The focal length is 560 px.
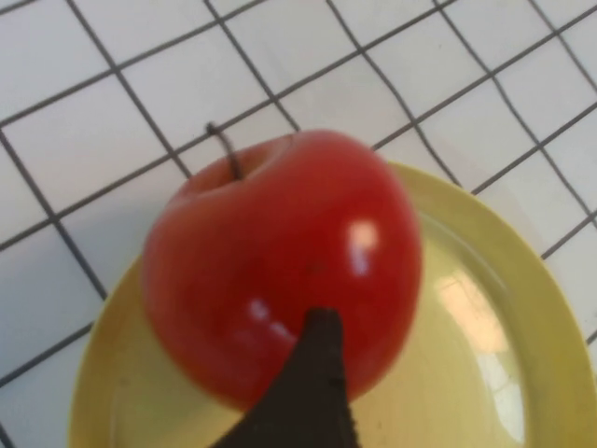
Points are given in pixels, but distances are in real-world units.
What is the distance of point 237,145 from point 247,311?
11.5 cm

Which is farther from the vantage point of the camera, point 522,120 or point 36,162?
point 522,120

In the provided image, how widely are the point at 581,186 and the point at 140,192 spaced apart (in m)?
0.20

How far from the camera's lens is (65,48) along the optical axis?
23.5cm

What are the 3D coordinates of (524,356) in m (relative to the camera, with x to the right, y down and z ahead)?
(0.094, 0.051, 0.232)

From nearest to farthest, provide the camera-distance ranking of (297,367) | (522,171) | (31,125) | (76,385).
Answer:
(297,367), (76,385), (31,125), (522,171)

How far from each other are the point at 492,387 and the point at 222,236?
0.471 feet

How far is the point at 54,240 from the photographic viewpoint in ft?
0.70

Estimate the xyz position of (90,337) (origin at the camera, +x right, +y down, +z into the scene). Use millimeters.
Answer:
(-72, 37, 199)

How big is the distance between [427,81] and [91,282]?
17.4 cm

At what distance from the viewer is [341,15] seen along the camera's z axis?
0.873 ft

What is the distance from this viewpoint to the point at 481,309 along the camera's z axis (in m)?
0.24

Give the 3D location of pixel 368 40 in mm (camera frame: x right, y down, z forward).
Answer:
(35, -89, 266)

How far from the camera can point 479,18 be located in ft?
0.92

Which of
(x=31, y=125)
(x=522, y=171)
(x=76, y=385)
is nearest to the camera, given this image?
(x=76, y=385)

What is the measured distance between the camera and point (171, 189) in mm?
228

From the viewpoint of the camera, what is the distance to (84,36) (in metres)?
0.24

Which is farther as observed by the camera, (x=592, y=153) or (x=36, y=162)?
(x=592, y=153)

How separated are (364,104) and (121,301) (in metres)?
0.14

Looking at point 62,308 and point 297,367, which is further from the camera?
point 62,308

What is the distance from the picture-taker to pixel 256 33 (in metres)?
0.26

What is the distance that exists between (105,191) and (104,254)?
0.03 meters

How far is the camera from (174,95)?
0.24 meters
